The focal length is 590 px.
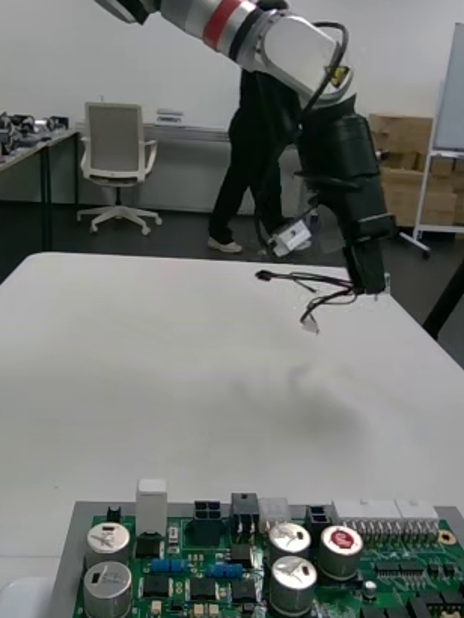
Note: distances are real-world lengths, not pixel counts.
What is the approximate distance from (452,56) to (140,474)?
180.68 inches

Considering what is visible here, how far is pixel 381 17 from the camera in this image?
4782 mm

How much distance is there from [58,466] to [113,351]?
26.8 cm

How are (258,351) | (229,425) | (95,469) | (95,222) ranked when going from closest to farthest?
(95,469) → (229,425) → (258,351) → (95,222)

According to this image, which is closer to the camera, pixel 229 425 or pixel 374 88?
pixel 229 425

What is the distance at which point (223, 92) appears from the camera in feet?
15.993

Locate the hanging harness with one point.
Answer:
(323,279)

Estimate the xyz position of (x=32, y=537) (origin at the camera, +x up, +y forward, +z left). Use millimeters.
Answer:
(-175, 452, 153)

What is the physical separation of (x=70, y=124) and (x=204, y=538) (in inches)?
196.88

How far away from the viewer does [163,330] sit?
0.882m

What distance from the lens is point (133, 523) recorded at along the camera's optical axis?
10.44 inches

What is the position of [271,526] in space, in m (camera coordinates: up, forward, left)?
(-0.097, 0.262, -0.018)

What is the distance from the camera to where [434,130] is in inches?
175.81

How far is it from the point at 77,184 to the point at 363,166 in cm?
457.9

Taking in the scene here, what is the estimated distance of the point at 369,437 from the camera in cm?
63.7

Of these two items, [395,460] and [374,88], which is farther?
[374,88]

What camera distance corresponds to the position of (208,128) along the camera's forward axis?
4918 mm

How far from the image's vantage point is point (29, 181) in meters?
4.931
